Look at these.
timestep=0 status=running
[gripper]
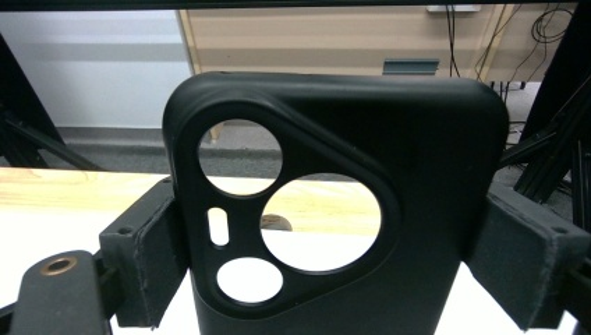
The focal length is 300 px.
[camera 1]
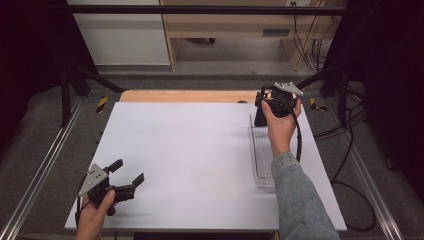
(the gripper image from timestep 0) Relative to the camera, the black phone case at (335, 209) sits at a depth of 13.5 inches.
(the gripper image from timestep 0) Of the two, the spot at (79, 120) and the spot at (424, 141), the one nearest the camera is the spot at (424, 141).
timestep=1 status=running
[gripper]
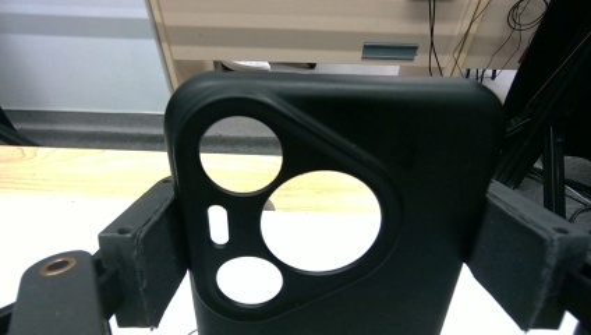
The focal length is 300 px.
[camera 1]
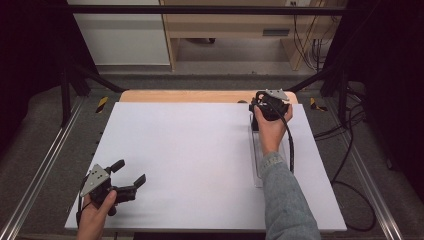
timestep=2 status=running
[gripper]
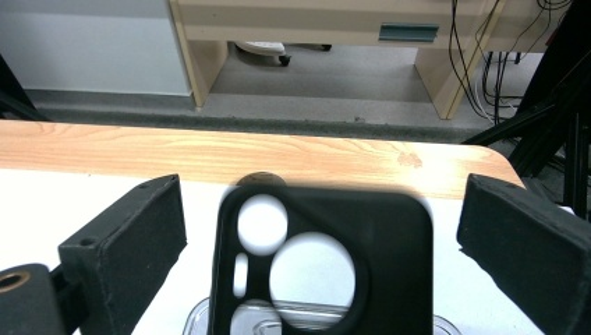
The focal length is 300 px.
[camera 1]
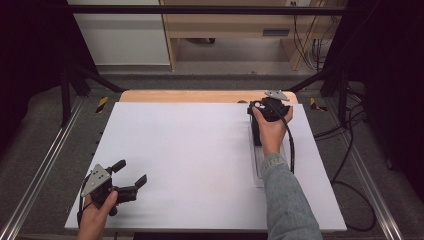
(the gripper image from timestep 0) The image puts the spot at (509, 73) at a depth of 46.4 inches.
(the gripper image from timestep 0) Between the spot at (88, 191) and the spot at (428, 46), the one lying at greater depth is the spot at (428, 46).
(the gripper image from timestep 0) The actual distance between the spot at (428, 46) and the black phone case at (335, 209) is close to 42.3 inches.
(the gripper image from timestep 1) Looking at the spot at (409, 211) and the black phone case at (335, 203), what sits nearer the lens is the spot at (409, 211).
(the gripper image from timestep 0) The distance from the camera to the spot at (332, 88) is 2.7 inches.
